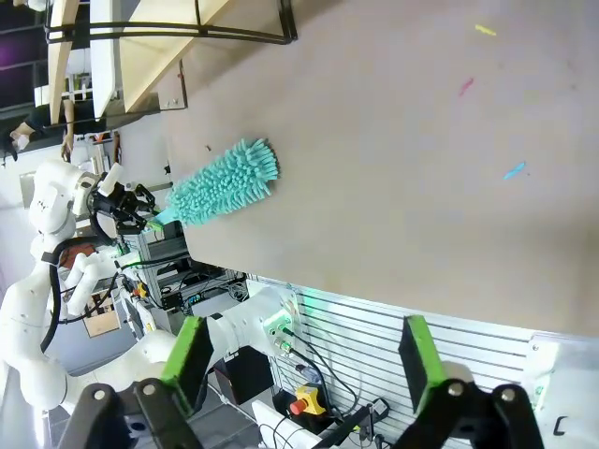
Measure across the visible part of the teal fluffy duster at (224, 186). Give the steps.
Physical span: about 10.9 cm
Endpoints: (210, 164), (239, 208)
Span in pixels = sqrt((239 - 210)^2 + (208 - 164)^2) = 53 px
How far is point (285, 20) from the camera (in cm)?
46.2
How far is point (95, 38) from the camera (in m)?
0.293
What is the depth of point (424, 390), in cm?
9.4
